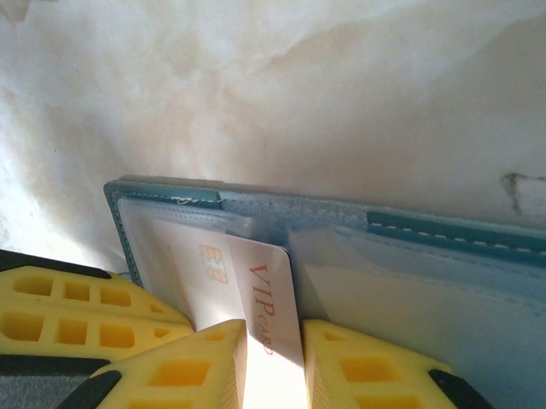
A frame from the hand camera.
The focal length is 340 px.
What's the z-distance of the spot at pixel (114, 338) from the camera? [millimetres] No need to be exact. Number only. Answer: 100
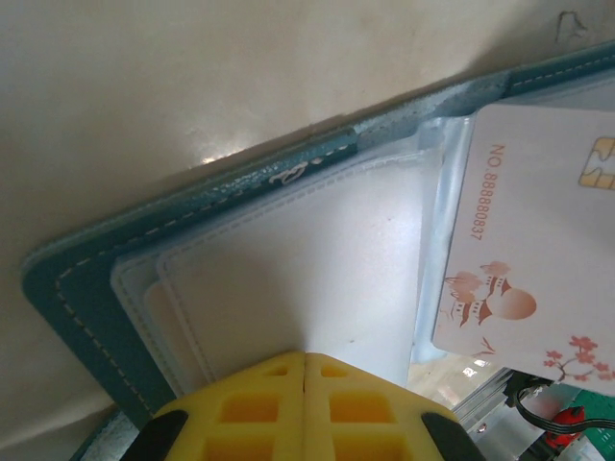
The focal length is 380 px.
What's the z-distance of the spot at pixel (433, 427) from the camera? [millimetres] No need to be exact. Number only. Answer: 60
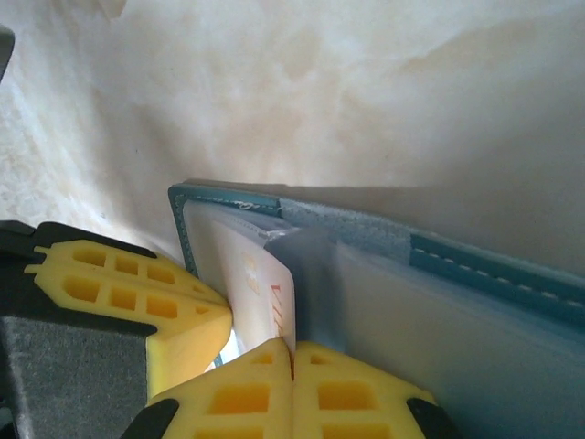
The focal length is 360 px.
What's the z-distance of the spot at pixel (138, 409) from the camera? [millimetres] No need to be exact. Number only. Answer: 107
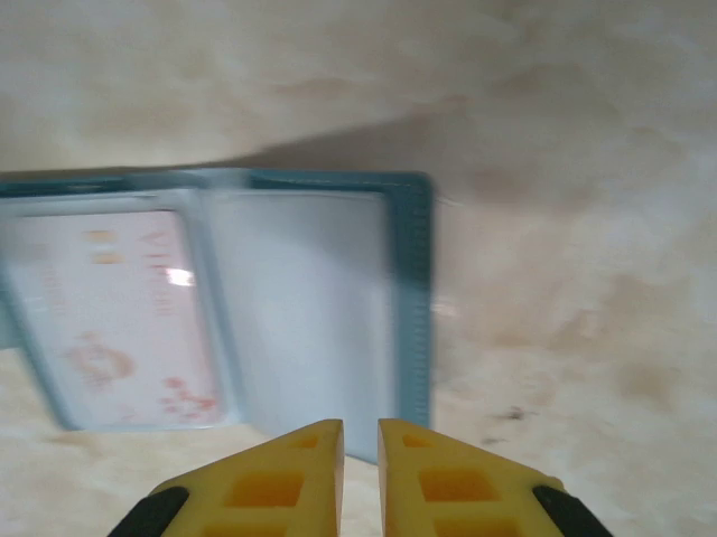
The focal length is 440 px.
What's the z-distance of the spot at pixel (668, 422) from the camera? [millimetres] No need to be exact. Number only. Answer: 181
